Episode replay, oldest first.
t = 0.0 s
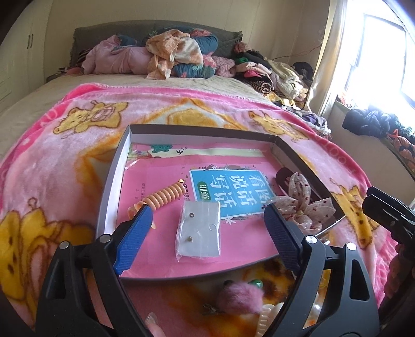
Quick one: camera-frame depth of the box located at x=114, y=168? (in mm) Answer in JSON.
{"result_mm": 162}
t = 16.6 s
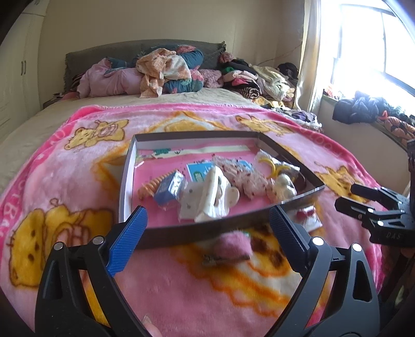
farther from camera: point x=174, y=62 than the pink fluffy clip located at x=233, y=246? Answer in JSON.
{"result": true}
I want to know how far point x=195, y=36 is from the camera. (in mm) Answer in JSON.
{"result_mm": 1669}
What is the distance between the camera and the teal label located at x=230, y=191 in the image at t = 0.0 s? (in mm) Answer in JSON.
{"result_mm": 212}
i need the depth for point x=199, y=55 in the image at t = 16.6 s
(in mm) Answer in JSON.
{"result_mm": 1187}
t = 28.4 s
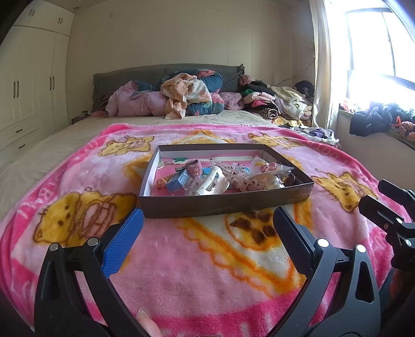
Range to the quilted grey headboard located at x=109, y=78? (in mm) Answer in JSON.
{"result_mm": 1681}
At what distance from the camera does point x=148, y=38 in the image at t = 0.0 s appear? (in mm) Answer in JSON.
{"result_mm": 1076}
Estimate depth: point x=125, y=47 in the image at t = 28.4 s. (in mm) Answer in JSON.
{"result_mm": 1683}
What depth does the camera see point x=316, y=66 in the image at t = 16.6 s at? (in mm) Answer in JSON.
{"result_mm": 1229}
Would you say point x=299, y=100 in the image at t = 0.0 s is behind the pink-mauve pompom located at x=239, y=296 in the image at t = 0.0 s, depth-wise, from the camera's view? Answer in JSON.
{"result": true}
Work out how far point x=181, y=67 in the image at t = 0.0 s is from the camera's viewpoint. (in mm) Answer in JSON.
{"result_mm": 933}
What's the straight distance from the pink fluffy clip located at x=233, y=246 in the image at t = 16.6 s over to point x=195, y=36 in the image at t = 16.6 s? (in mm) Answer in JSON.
{"result_mm": 2414}
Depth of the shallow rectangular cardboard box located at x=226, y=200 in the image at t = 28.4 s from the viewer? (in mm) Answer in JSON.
{"result_mm": 221}
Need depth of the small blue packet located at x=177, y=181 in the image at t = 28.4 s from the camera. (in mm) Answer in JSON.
{"result_mm": 256}
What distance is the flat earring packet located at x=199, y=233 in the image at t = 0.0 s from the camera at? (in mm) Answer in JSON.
{"result_mm": 145}
